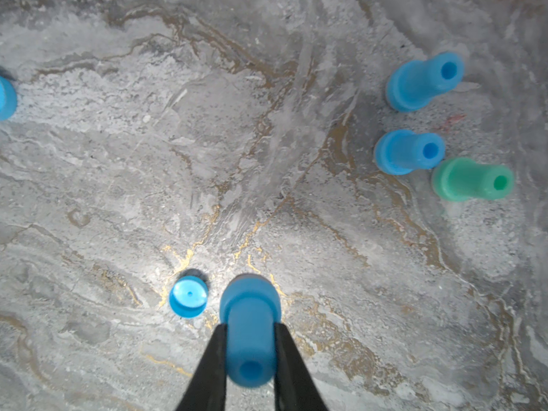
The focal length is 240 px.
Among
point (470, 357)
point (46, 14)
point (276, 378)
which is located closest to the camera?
point (276, 378)

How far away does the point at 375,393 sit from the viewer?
19.5cm

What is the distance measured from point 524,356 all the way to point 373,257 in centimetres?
14.3

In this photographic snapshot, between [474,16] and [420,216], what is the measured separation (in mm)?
119

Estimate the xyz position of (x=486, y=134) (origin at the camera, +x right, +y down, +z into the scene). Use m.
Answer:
(0.140, -0.044, 0.171)

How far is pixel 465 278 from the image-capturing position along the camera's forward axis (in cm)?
18.7

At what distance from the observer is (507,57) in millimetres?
164

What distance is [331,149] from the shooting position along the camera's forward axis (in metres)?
0.161

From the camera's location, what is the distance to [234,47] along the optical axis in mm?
145

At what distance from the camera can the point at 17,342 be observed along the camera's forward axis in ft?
0.518

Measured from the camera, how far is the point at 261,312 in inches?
3.47

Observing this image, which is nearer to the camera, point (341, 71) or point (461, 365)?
point (341, 71)

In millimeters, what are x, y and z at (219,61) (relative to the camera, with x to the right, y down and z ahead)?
(-35, -83, 145)

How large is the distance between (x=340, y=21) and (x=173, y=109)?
0.115 metres

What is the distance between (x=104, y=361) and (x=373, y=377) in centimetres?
20.3

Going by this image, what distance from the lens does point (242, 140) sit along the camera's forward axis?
154mm

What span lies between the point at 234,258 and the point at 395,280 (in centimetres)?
11.6

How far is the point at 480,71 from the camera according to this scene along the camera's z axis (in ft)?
0.538

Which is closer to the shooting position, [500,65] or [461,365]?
[500,65]

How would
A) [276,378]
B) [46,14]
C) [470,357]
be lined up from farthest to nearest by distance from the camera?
[470,357] → [46,14] → [276,378]

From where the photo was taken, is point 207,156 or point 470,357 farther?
point 470,357

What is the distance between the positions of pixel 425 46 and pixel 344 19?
0.054m

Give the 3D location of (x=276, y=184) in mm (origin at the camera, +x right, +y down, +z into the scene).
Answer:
(1, -13, 161)
